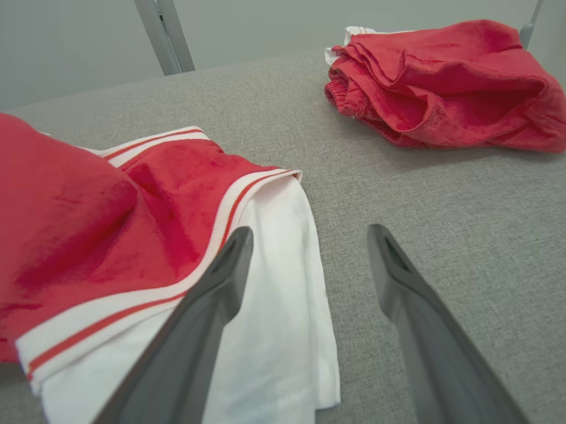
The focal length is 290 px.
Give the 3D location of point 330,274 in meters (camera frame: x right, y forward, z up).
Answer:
(0.026, 0.156, -0.034)

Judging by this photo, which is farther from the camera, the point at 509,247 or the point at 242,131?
the point at 242,131

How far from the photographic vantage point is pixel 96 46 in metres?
0.591

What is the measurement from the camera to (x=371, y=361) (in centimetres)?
13.0

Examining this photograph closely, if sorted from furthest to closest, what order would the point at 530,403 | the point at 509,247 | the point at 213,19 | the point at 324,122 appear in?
1. the point at 213,19
2. the point at 324,122
3. the point at 509,247
4. the point at 530,403

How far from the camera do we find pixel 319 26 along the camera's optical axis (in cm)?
66.2

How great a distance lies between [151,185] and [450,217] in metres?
0.178

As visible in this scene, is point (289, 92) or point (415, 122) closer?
point (415, 122)

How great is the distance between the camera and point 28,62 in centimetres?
58.0

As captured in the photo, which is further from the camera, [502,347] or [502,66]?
[502,66]

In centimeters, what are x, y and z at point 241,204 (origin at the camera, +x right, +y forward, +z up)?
(-2.1, 15.3, 0.4)

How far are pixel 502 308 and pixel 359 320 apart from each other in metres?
0.072

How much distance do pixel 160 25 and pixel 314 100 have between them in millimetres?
510

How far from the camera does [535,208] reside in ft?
0.555

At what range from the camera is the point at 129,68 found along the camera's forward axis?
25.09 inches

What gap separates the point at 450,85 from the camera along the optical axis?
7.08 inches

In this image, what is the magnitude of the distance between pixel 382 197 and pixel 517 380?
11.4 cm

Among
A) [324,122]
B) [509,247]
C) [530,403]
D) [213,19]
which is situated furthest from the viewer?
[213,19]

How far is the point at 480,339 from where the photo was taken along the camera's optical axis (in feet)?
0.427

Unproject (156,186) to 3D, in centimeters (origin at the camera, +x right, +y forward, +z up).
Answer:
(-7.2, 16.9, 1.4)

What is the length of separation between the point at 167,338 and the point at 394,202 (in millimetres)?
155

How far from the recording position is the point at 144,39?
23.81 inches

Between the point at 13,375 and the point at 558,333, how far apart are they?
266mm
